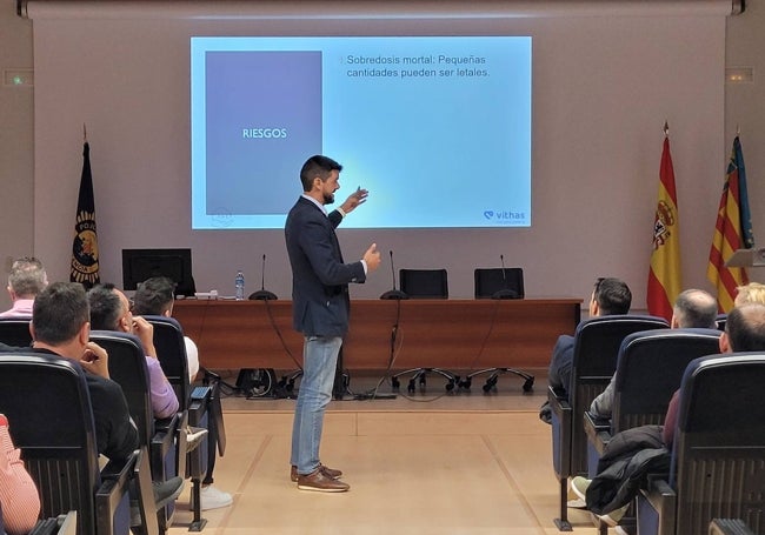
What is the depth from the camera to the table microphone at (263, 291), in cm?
718.8
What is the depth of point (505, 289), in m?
7.35
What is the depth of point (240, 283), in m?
7.81
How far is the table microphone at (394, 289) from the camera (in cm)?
727.3
